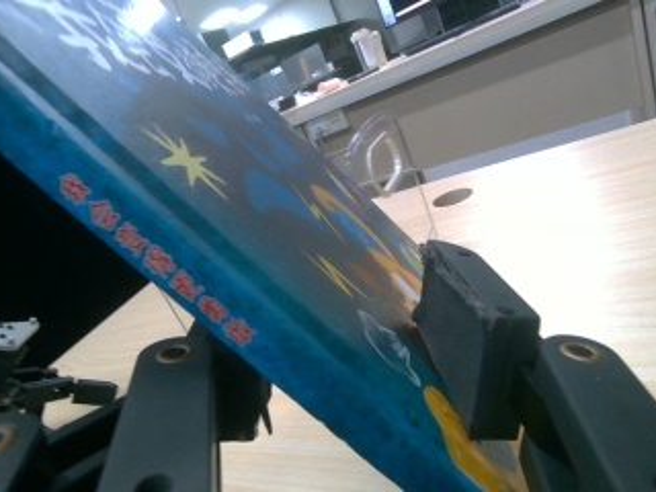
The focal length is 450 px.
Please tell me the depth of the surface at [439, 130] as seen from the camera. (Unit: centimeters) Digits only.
172.6
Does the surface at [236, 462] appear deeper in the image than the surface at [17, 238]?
no
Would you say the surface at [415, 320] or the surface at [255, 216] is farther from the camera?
surface at [415, 320]
